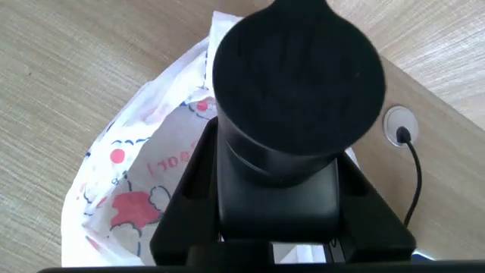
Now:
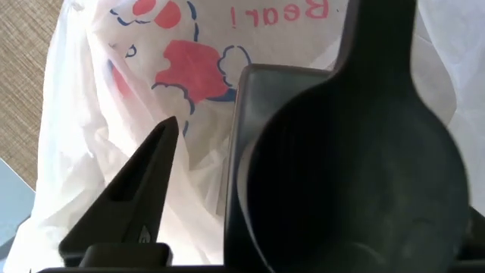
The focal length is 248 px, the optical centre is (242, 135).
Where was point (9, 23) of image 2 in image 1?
out of view
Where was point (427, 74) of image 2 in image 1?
hidden
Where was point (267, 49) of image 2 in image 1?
[176, 181]
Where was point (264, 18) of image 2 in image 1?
[170, 164]
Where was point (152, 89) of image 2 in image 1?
[111, 231]
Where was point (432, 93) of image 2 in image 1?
hidden
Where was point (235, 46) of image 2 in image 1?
[156, 186]
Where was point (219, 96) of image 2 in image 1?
[154, 219]
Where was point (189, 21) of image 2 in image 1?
[123, 181]
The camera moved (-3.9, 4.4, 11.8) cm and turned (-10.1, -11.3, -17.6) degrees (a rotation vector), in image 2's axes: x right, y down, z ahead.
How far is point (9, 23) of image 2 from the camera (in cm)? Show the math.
Same point in image 1: out of view, so can't triangulate
Estimated depth ≈ 15.8 cm
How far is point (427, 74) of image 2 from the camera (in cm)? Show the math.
Same point in image 1: hidden, so can't triangulate
Estimated depth ≈ 16.4 cm
